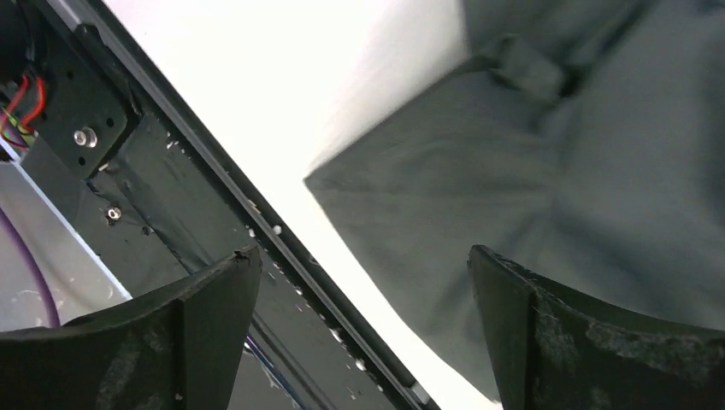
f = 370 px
The depth of the point at (x=29, y=199) is 290 millimeters.
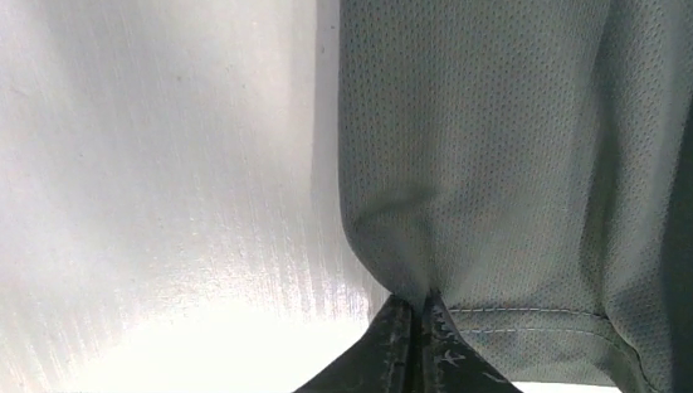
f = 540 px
The depth of the point at (x=575, y=105) is 121 millimeters.
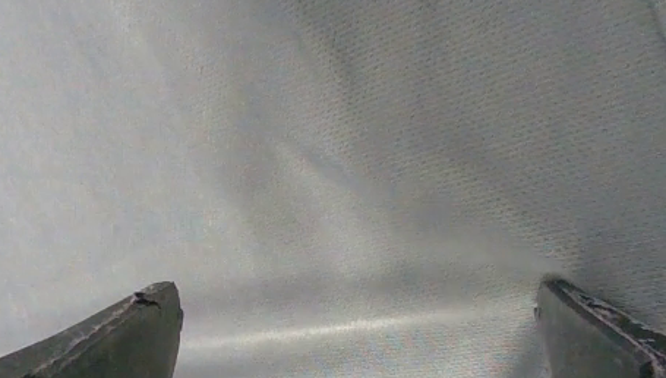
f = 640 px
The depth of the point at (x=653, y=172) is 128 millimeters.
